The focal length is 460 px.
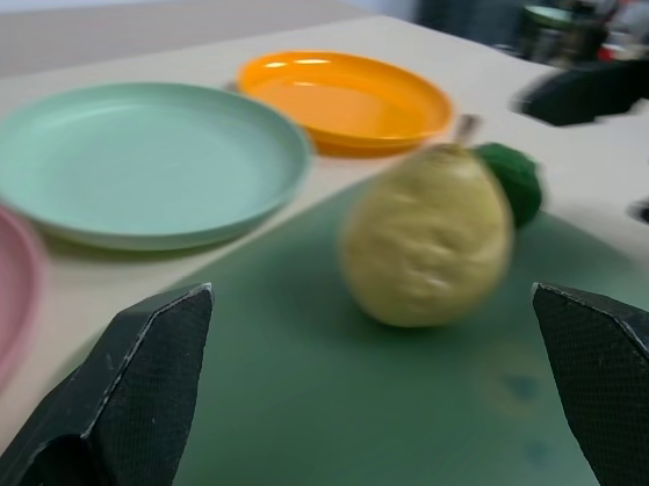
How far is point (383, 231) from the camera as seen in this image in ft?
0.594

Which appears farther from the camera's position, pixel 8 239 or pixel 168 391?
pixel 8 239

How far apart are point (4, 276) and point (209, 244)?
0.315 feet

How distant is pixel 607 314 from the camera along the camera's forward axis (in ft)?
0.243

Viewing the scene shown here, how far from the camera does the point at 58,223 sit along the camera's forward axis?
22.1cm

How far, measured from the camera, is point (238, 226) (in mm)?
249

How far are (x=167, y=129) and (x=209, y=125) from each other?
3.1 centimetres

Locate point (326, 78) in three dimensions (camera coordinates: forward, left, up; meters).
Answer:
(0.484, -0.002, 0.171)

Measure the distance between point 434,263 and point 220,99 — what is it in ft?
0.843

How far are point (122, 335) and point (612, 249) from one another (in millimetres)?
320

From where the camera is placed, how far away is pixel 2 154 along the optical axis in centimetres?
27.3

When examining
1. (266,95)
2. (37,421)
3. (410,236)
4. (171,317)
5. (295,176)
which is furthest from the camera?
(266,95)

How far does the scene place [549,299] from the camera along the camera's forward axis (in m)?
0.094

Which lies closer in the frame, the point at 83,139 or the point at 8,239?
the point at 8,239

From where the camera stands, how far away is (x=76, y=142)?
0.314 m

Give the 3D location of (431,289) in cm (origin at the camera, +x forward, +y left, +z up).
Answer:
(18.2, -4.2, -1.9)

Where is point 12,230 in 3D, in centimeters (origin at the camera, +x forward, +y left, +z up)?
(21.5, 14.6, 0.6)

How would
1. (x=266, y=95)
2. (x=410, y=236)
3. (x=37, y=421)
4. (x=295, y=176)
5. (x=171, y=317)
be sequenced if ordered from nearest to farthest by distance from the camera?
1. (x=37, y=421)
2. (x=171, y=317)
3. (x=410, y=236)
4. (x=295, y=176)
5. (x=266, y=95)

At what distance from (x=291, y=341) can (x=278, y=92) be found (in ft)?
0.997

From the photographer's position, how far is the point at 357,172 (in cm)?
34.5

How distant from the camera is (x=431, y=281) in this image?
181 millimetres

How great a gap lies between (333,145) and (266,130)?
5.3cm

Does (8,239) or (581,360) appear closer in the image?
(581,360)
